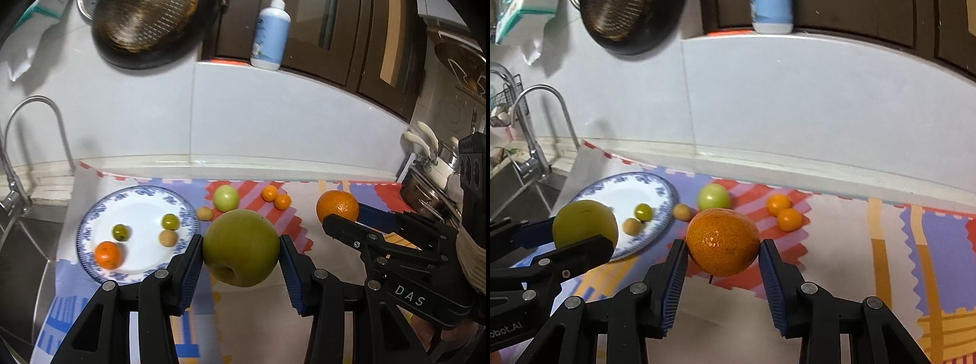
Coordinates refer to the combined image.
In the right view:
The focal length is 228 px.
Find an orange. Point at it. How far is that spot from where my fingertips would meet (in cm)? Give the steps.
Where the fingertips would meet: pixel (724, 246), depth ~ 12.9 cm
Orange: pixel (723, 242), depth ~ 11.1 cm
Ahead = object depth - fingertip depth = 11.1 - 12.9 = -1.8 cm
Right of the fingertips ~ -0.1 cm
Down from the fingertips ~ -0.7 cm
Straight-line distance = sqrt(ahead**2 + right**2 + down**2) = sqrt((-1.8)**2 + (-0.1)**2 + (-0.7)**2) = 1.9 cm
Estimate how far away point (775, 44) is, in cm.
25.6
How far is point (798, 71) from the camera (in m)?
0.268
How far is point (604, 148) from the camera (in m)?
0.480
